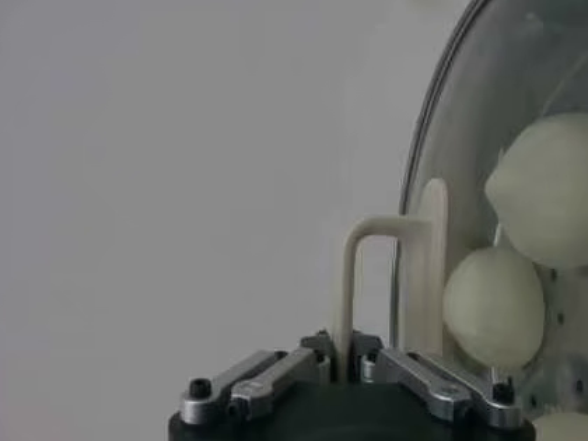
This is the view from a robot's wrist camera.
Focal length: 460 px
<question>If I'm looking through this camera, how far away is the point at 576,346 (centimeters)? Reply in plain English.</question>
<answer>From where the picture was taken, the point at 576,346 is about 23.7 cm away.</answer>
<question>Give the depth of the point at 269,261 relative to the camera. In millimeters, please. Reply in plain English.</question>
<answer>The distance between the lens and the point at 269,261 is 523 mm.</answer>
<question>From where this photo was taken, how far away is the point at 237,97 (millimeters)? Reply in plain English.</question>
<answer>In camera coordinates, the point at 237,97 has a depth of 527 mm.</answer>
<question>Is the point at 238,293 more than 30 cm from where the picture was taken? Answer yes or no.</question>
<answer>yes</answer>
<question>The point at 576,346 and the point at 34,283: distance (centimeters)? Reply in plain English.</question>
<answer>A straight line from the point at 576,346 to the point at 34,283 would be 52.0 cm long.</answer>
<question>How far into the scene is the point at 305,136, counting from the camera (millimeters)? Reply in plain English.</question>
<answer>The camera sees the point at 305,136 at a depth of 527 mm.</answer>
